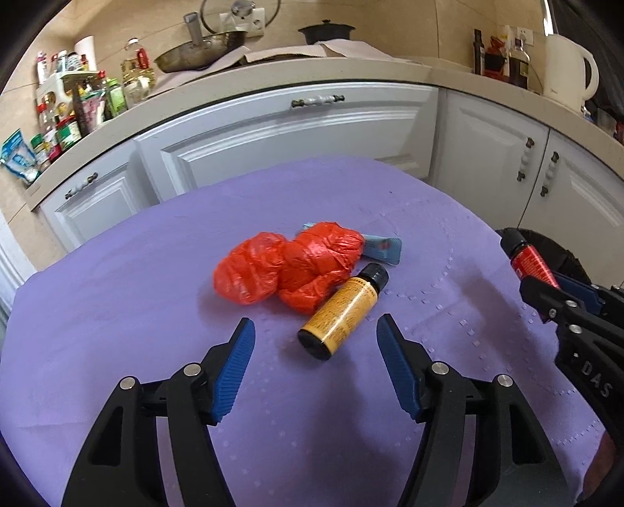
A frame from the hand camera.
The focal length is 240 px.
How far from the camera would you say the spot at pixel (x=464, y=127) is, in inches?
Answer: About 20.0 inches.
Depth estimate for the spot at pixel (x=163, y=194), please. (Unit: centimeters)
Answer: The spot at pixel (x=163, y=194) sits about 43.8 centimeters away.
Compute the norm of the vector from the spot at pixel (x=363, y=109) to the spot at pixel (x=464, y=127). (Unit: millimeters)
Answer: It comes to 312 millimeters.
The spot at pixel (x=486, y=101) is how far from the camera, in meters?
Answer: Somewhere near 0.391 meters.
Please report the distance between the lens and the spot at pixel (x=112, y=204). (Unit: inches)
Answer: It's roughly 16.5 inches from the lens.
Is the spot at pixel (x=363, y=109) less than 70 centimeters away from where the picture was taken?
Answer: yes
